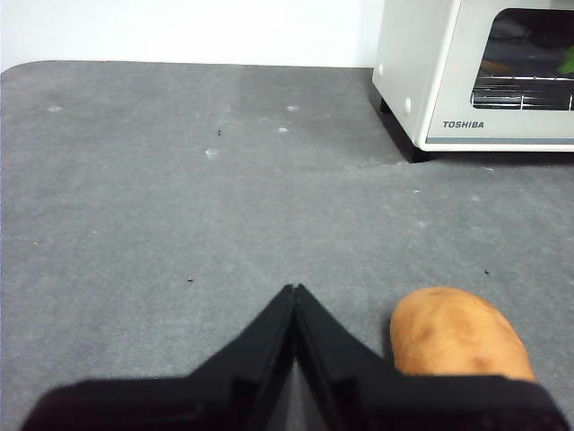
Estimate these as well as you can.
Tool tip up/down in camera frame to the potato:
down
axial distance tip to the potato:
0.053 metres
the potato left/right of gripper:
right
